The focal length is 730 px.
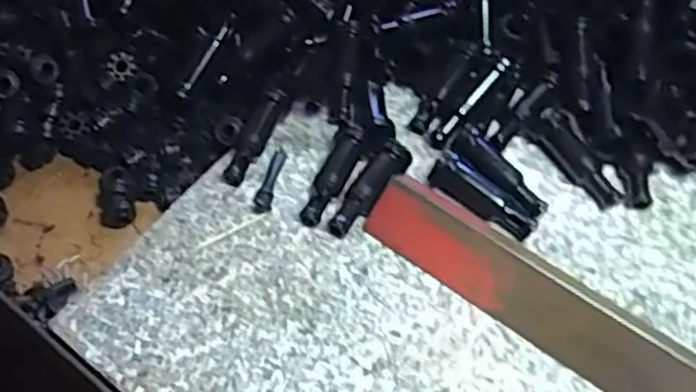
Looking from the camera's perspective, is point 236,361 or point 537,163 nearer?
point 236,361

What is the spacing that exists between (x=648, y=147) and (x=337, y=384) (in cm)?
24.6

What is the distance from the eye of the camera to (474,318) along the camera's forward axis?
1.352ft

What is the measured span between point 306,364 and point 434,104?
19.1cm

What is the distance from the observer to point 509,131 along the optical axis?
48.5 centimetres

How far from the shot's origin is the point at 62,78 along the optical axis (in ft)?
1.502

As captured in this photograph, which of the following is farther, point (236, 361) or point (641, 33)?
point (641, 33)

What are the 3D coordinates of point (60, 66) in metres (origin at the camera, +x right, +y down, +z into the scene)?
(-0.188, -0.084, 0.457)

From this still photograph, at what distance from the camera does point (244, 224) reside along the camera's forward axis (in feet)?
1.403

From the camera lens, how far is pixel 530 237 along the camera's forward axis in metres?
0.447

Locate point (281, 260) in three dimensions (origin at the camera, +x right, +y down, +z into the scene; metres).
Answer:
(-0.039, 0.036, 0.418)

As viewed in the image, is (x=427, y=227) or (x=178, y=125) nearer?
(x=427, y=227)

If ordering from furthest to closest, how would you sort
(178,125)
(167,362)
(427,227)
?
(178,125) → (427,227) → (167,362)

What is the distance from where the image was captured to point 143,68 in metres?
0.480

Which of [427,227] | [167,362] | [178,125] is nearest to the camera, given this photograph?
[167,362]

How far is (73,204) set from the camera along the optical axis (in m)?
0.450

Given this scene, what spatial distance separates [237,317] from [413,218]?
0.371 ft

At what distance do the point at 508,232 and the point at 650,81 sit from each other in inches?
5.07

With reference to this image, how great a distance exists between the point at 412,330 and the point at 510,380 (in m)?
0.053

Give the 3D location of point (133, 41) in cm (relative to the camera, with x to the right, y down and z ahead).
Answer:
(-14.6, -10.5, 48.0)

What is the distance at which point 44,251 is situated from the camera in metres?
0.428

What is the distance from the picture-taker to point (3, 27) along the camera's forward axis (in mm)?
455

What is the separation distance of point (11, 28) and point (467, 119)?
0.993 feet
